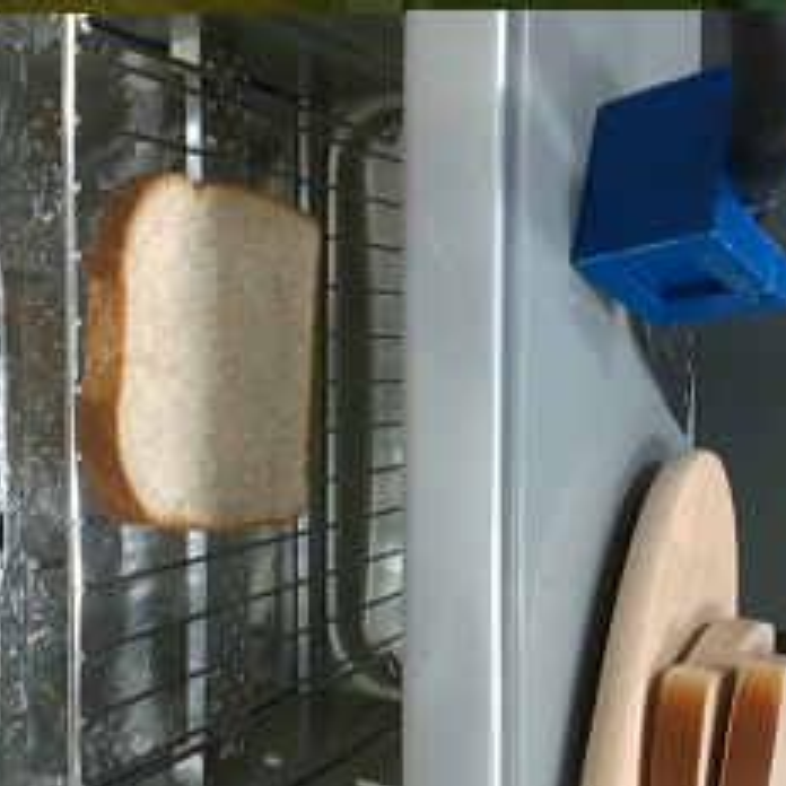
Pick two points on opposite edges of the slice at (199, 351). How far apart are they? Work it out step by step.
Actual size ≈ 10.0 cm
Endpoints: (189, 525), (209, 183)
Size in the image = sqrt((209 - 189)^2 + (525 - 183)^2) = 343 px
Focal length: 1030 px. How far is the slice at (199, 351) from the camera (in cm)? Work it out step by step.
Depth = focal length * actual size / size in the image = 1030 * 10.0 / 343 = 30.0 cm
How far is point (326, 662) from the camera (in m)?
0.484
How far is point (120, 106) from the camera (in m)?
0.380
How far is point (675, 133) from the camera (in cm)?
26.3
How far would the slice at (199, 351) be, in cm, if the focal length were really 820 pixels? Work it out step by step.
Depth = focal length * actual size / size in the image = 820 * 10.0 / 343 = 23.9 cm
